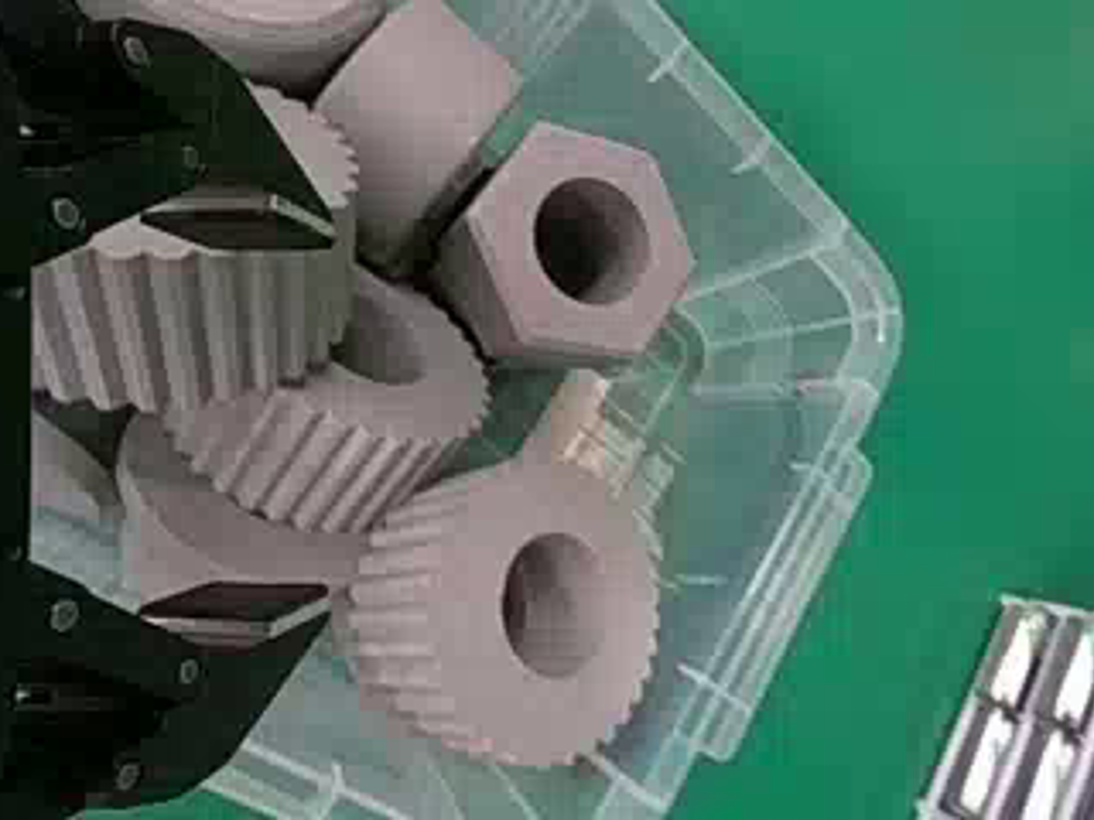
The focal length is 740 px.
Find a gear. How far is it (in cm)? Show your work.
Position in the image: (497, 613)
Edges: (450, 747), (569, 467)
Span in pixels = √((569 - 450)² + (747 - 467)²) = 304 px
Actual span ≈ 10.3 cm
Distance = focal length × actual span / span in pixels = 740 × 10.3 / 304 = 25.1 cm
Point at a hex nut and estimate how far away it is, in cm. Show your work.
Position in the image: (531, 278)
Edges: (495, 353), (651, 162)
Span in pixels = √((651 - 495)² + (353 - 162)²) = 247 px
Actual span ≈ 10.0 cm
Distance = focal length × actual span / span in pixels = 740 × 10.0 / 247 = 30.0 cm
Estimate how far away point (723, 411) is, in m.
0.38
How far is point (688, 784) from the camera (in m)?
0.42
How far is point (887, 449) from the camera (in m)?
0.51
